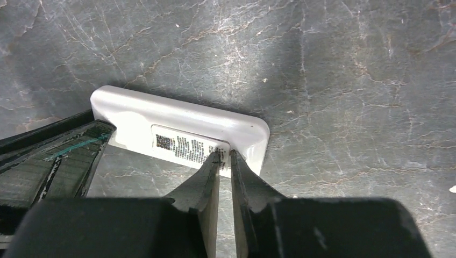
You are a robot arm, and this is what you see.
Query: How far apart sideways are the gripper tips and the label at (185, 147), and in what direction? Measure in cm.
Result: 2.7 to the left
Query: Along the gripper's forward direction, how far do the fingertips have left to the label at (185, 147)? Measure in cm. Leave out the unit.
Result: 1.0
